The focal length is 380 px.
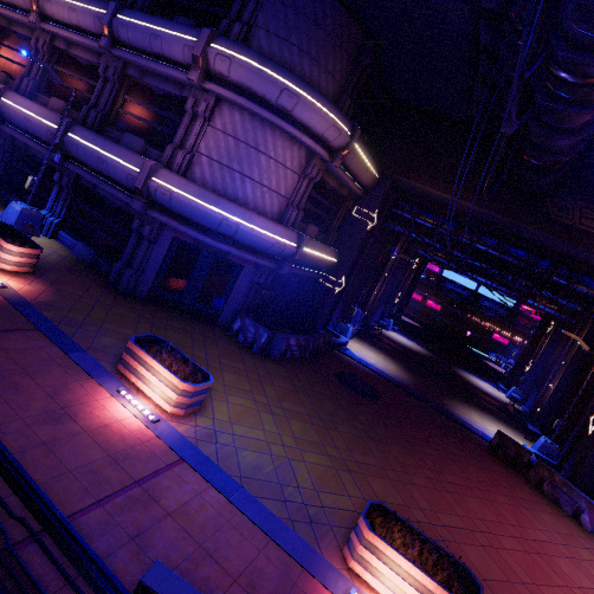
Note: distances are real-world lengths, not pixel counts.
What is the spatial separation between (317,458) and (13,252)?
10319mm

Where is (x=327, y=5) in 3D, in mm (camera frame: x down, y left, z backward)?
(-9955, -1043, -12243)

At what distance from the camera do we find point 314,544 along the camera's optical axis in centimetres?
702

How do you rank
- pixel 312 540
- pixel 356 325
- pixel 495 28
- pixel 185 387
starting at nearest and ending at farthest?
pixel 312 540
pixel 185 387
pixel 495 28
pixel 356 325

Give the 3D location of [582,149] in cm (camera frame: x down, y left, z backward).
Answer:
(-572, -1110, -1369)

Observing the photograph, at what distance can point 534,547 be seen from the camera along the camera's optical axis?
10.3 m

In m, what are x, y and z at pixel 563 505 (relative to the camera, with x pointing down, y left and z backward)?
(7.46, -9.61, -13.54)

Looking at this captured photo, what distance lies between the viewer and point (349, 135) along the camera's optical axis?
1391 cm

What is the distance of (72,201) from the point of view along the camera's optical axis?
15921mm

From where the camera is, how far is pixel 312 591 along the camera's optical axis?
20.2 feet

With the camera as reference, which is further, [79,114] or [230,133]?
[79,114]

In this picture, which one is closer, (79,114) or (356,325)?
(79,114)

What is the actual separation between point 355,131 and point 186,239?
755cm

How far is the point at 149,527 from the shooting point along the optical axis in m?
5.96

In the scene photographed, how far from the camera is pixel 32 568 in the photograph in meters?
4.83

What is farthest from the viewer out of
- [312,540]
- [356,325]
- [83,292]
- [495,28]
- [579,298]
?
[356,325]

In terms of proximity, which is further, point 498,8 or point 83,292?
point 83,292

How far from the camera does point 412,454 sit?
1227 cm

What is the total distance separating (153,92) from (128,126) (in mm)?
1650

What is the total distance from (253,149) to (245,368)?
7.52 metres

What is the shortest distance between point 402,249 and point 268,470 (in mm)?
23309

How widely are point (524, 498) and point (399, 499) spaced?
664cm

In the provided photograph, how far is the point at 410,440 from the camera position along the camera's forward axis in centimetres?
1325
